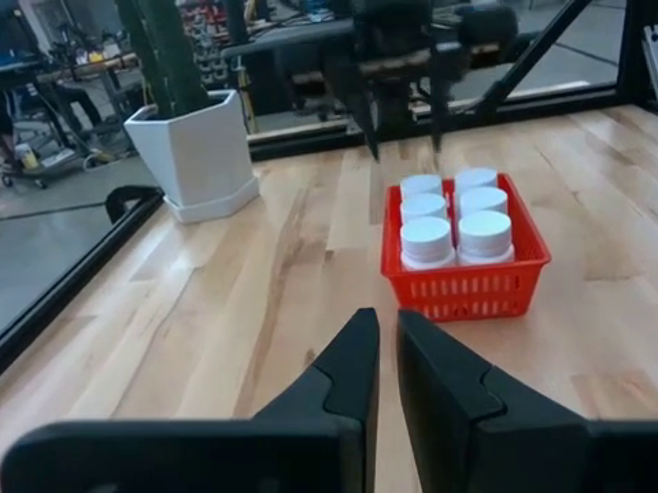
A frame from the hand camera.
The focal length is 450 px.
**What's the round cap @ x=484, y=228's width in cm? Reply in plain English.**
Edge to edge, the round cap @ x=484, y=228 spans 3.0 centimeters.

